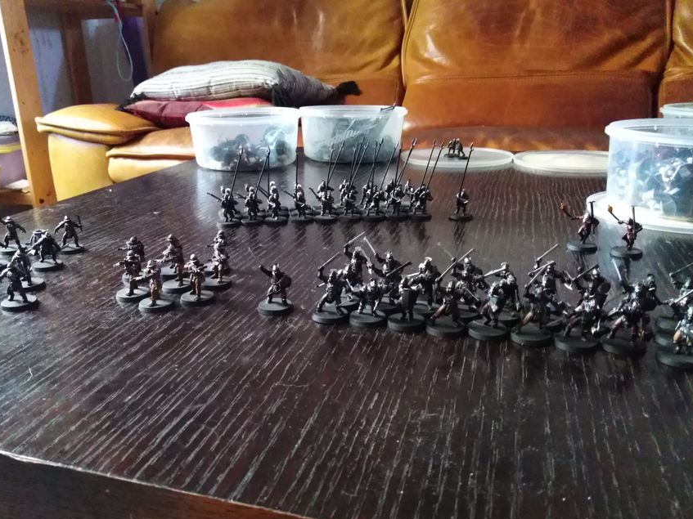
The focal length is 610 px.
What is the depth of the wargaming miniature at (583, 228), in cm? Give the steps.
Opposite edges: (565, 203), (573, 251)
True size ≈ 4.3 cm
Size in the image = √((573 − 565)² + (251 − 203)²) = 49 px
Distance = focal length × true size ÷ size in the image = 610 × 4.3 ÷ 49 = 53.5 cm
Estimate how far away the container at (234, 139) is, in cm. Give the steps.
Opposite edges: (191, 141), (298, 137)
True size ≈ 17.3 cm
Size in the image = √((298 − 191)² + (141 − 137)²) = 107 px
Distance = focal length × true size ÷ size in the image = 610 × 17.3 ÷ 107 = 98.6 cm
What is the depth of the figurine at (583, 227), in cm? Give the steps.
Opposite edges: (565, 203), (573, 252)
True size ≈ 4.3 cm
Size in the image = √((573 − 565)² + (252 − 203)²) = 50 px
Distance = focal length × true size ÷ size in the image = 610 × 4.3 ÷ 50 = 52.5 cm
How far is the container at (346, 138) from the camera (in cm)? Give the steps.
Opposite edges: (301, 130), (403, 130)
True size ≈ 17.5 cm
Size in the image = 403 − 301 = 102 px
Distance = focal length × true size ÷ size in the image = 610 × 17.5 ÷ 102 = 104.7 cm
